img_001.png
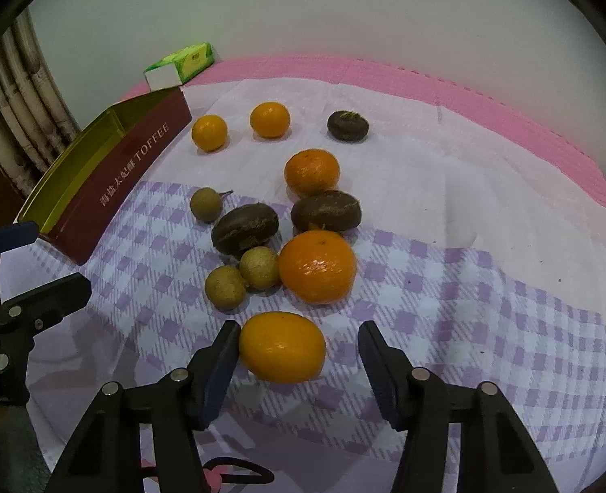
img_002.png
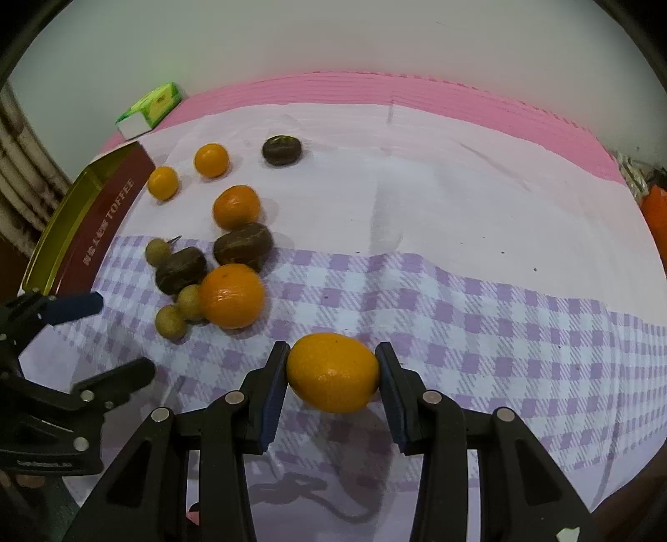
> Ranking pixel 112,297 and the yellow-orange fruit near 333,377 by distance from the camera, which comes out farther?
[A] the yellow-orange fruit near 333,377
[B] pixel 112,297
[B] pixel 112,297
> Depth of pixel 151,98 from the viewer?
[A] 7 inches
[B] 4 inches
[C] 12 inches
[C] 12 inches
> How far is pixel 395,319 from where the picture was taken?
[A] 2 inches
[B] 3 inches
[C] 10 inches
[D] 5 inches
[D] 5 inches
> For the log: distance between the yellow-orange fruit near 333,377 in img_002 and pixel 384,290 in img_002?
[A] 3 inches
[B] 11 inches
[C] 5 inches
[A] 3 inches
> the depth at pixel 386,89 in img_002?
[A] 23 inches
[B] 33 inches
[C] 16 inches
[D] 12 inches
[D] 12 inches
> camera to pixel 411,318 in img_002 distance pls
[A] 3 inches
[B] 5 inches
[B] 5 inches
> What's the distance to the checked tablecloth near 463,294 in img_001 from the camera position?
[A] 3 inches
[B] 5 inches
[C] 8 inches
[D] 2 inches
[B] 5 inches
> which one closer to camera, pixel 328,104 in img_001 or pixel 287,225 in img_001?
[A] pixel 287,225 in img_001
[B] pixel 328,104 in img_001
[A] pixel 287,225 in img_001
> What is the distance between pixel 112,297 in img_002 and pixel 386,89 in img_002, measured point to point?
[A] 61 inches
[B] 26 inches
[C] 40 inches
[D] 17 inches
[D] 17 inches
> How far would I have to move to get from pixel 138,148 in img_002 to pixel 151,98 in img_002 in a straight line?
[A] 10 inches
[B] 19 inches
[A] 10 inches
